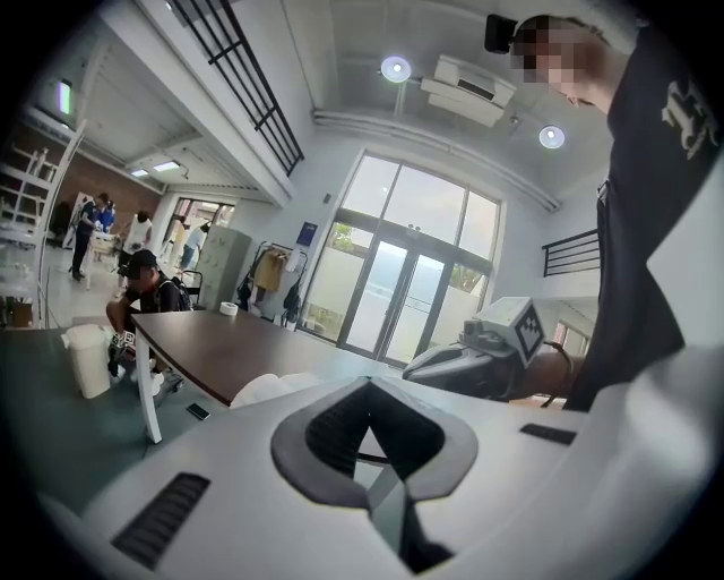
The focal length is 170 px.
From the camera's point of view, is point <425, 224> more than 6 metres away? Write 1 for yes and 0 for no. 0
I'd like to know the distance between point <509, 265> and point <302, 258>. ~4.17 metres
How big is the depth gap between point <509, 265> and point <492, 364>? ~2.79 metres
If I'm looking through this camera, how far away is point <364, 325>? ~3.33 metres
